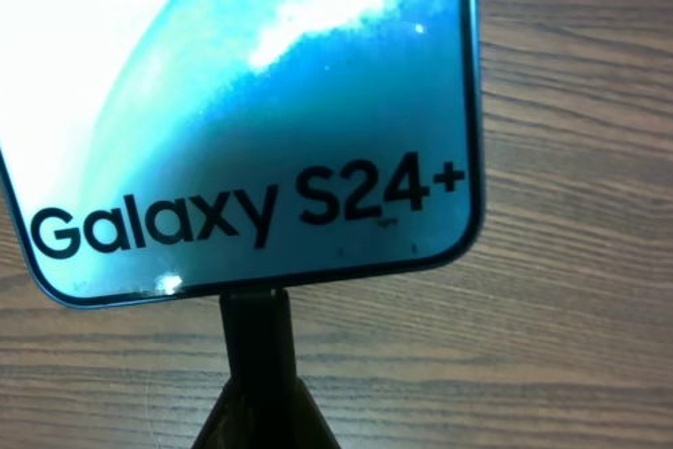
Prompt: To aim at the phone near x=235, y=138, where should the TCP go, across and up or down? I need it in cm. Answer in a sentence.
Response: For a straight-on approach to the phone near x=235, y=138, shift the end effector 0.6 centimetres left and 5.8 centimetres up.

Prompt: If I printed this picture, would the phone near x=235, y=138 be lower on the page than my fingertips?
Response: No.

